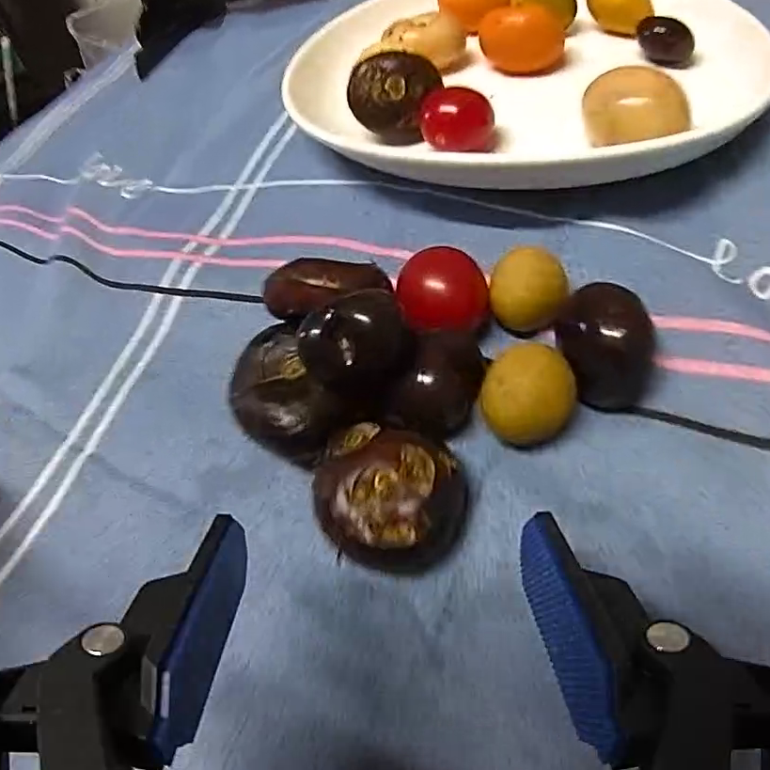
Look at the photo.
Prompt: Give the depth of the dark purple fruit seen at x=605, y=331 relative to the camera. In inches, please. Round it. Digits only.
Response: 6

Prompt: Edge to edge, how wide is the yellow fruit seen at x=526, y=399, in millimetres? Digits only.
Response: 27

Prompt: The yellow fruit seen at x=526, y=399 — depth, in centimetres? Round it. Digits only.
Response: 15

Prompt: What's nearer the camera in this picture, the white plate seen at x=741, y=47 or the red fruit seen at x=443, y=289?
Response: red fruit

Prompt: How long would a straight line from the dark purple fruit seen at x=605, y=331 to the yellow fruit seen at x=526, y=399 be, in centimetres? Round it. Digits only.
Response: 3

